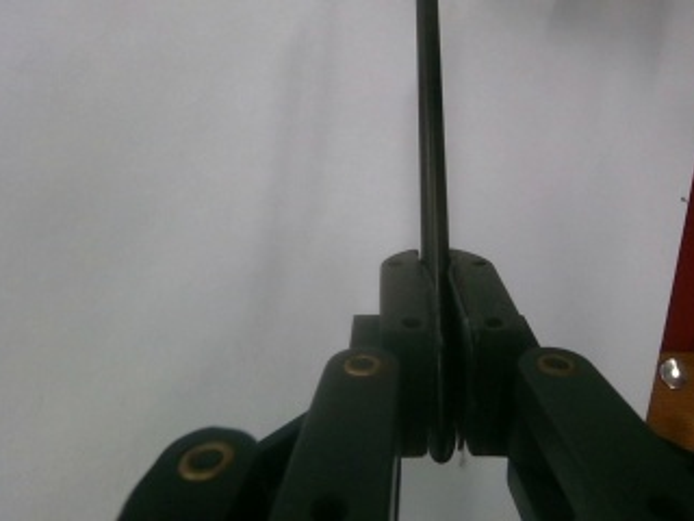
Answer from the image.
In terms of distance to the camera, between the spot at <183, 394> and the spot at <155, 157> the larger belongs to the spot at <155, 157>.
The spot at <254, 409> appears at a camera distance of 5.3 inches.
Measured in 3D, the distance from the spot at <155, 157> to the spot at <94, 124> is 0.9 inches.
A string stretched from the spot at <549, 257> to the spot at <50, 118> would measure 6.8 inches.
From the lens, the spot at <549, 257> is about 6.3 inches away.
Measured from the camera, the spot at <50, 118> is 6.3 inches away.
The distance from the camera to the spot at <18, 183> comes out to 6.0 inches.
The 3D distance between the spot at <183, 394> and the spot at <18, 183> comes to 3.3 inches.
